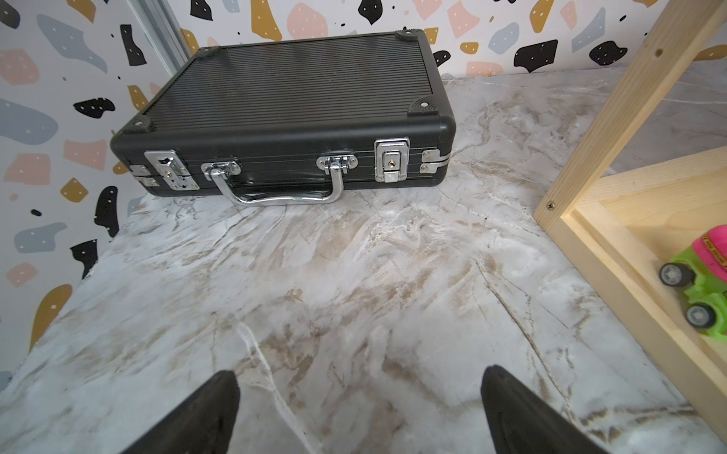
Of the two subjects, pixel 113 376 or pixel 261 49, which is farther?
pixel 261 49

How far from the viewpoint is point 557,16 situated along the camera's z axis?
34.5 cm

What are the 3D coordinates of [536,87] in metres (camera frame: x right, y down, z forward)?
(0.231, -0.181, 0.331)

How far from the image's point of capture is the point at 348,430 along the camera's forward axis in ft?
0.46

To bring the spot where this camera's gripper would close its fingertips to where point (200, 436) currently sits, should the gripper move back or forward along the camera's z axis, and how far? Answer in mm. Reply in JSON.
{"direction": "back", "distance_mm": 21}

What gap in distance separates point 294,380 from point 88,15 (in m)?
0.42

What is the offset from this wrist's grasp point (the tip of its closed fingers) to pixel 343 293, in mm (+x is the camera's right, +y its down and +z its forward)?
(-12, -11, 92)

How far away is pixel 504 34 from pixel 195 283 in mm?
479

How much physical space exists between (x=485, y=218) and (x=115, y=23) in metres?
0.47

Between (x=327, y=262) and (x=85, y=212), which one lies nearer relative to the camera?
(x=327, y=262)

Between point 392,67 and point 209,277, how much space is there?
249mm

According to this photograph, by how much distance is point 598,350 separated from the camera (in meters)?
0.15

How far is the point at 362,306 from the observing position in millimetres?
180

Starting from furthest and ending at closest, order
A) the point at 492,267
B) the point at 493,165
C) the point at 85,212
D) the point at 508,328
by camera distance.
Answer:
the point at 85,212 → the point at 493,165 → the point at 492,267 → the point at 508,328

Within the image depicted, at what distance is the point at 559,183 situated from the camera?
18.2 centimetres

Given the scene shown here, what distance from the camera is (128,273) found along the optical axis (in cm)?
21.3

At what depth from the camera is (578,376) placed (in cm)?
14.5

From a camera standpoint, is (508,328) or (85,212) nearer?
(508,328)

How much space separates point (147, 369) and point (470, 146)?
0.33 m

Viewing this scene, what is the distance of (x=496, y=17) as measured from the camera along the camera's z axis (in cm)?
34.8

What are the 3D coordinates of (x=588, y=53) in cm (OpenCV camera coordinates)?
(33.5, -24.9, 37.3)

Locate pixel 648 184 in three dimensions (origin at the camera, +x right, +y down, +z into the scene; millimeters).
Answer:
(220, -37, 194)

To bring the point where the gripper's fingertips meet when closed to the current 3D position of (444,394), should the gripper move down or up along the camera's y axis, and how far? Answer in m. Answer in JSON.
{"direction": "down", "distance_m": 0.035}

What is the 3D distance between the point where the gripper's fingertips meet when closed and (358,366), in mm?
68

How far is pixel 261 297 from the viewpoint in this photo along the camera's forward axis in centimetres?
19.1

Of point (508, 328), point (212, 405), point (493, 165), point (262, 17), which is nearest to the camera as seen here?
point (212, 405)

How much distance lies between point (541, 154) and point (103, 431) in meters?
0.40
